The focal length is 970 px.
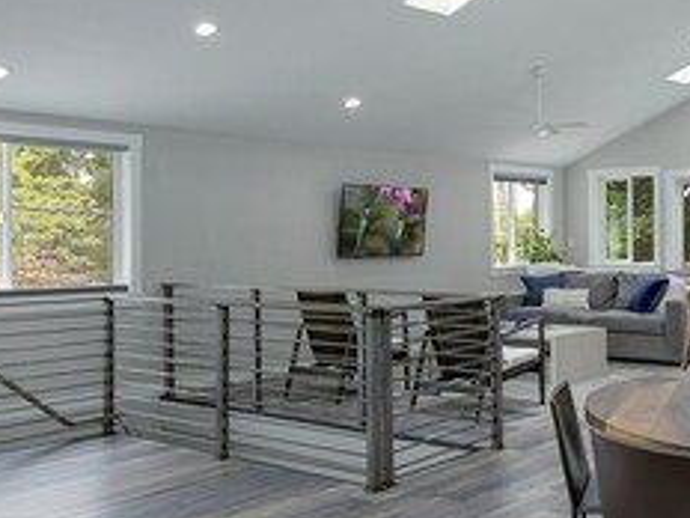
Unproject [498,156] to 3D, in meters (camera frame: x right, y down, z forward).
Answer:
(1.65, -1.10, 10.16)

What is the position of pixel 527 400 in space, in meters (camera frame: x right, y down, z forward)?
(1.37, 1.04, 7.06)

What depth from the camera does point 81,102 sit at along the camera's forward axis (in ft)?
22.4

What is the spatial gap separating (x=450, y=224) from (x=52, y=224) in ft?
13.4

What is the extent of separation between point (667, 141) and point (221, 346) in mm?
6570

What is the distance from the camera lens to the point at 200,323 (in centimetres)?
757

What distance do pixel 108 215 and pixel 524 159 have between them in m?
4.91

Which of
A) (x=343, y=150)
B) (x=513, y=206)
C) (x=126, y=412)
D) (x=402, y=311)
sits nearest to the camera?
(x=402, y=311)

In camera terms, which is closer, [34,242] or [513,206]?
[34,242]

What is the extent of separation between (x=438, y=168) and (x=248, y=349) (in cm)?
296

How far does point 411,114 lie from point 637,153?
3.50 metres

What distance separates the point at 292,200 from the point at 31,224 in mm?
2219

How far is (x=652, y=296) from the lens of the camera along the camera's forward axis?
8.98 metres

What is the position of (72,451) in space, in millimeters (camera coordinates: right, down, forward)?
(-1483, 1072, 5814)

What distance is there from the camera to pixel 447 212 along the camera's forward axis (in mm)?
9786

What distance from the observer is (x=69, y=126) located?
7075mm

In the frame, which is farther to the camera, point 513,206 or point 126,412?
point 513,206

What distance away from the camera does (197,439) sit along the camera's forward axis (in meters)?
5.84

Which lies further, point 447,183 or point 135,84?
point 447,183

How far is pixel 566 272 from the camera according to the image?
10454 millimetres

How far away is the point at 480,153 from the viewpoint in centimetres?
990

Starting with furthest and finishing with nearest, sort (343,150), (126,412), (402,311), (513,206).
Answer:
(513,206) > (343,150) > (126,412) > (402,311)

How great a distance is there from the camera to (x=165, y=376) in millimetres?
7031
